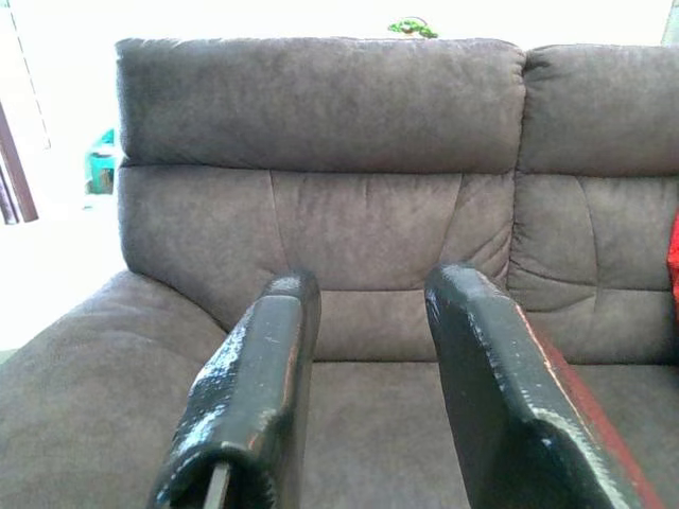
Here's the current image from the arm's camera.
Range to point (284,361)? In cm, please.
Approx. 6.2 centimeters.
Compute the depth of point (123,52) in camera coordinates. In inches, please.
Approx. 26.9 inches.
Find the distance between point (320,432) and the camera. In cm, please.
Approx. 55.4 centimeters.
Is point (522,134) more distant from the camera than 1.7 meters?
Nope.
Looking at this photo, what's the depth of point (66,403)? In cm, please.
Approx. 45.1 centimeters.
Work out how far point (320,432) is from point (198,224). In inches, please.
Approx. 14.3 inches.
